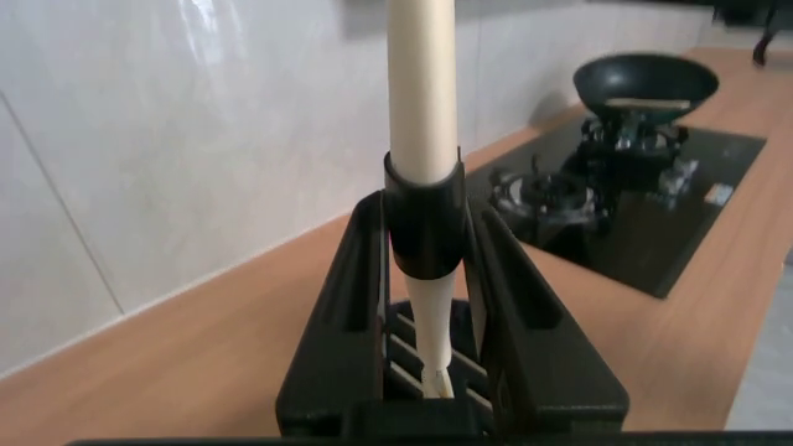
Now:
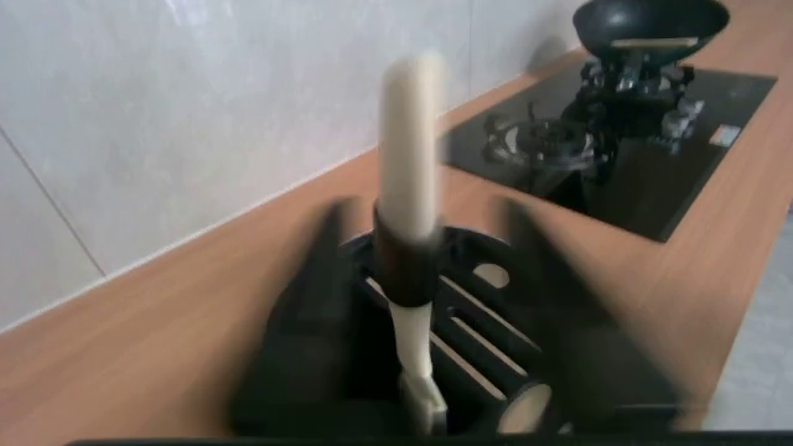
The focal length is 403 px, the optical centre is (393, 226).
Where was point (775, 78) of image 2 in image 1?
[764, 140]
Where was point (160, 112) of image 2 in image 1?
[189, 160]
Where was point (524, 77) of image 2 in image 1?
[527, 129]
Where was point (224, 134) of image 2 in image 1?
[246, 180]
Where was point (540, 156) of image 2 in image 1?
[544, 209]
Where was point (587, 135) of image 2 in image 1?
[588, 190]
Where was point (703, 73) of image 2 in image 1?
[696, 132]
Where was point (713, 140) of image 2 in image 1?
[707, 198]
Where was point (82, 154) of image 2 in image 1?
[114, 197]
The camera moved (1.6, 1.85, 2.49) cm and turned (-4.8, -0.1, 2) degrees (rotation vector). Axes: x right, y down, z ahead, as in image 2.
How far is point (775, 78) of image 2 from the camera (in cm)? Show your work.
In image 1: (764, 140)
Lens distortion: too large to triangulate
Depth ≈ 82.8 cm
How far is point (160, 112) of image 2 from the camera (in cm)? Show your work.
In image 1: (189, 160)
Lens distortion: small
Corrected for the turn = (189, 160) rotated by (4.8, 0.1, -2) degrees = (184, 132)
Shift in x = 184 - 160 = 24 px
Pixels from centre = 184 - 393 = -209 px
Depth = (focal length · move right - pixels from centre · move ahead) / shift = (403 · 1.6 - (-209) · 2.49) / 24 = (644.8 - (-520.41)) / 24 = 1165.21 / 24 = 48.6 cm
